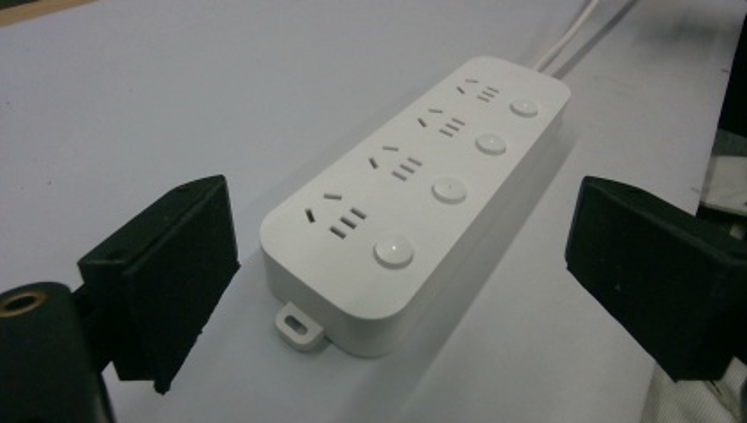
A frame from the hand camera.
Where the power strip at 369,237 currently is, that's where the round button at 393,249 should go; what's the move in the camera's left/right, up/down and forward/back directions? Answer in millimeters. A rough figure will do. Answer: Left by 9 mm / up by 4 mm / forward by 5 mm
The round button narrower than 30 mm? Answer: Yes
